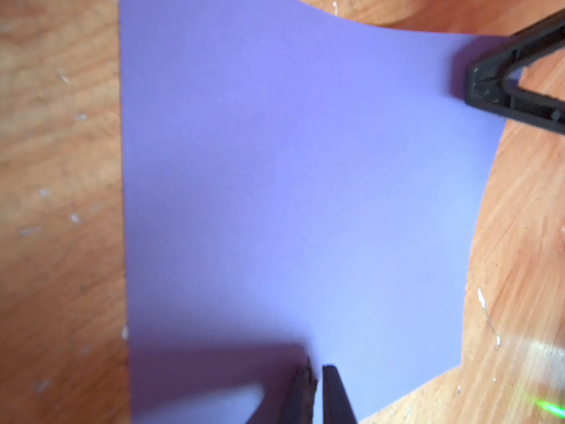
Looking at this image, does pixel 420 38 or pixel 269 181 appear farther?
pixel 420 38

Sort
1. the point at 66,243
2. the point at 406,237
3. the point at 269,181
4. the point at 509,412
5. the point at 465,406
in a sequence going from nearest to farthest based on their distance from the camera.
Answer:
the point at 66,243 → the point at 269,181 → the point at 406,237 → the point at 465,406 → the point at 509,412

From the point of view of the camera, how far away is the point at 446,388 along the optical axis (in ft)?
0.441

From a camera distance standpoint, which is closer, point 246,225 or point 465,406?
point 246,225

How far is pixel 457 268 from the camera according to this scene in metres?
0.140

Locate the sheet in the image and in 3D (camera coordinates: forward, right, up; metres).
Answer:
(297, 170), at (0.095, 0.005, 0.013)

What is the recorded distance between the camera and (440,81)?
131 millimetres

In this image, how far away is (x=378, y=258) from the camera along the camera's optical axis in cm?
11.1

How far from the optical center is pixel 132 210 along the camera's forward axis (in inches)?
2.90

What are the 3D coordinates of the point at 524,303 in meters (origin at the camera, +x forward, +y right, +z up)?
(0.182, 0.169, -0.060)

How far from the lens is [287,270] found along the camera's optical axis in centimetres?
9.3

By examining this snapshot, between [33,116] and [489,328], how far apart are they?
21.6cm

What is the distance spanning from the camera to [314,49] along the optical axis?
0.100m

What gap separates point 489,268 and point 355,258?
0.364 ft

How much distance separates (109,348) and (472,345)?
0.169m

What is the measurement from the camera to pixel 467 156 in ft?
0.473

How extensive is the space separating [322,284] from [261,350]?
0.092 feet

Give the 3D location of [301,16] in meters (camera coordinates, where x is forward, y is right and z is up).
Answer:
(0.098, 0.007, 0.062)
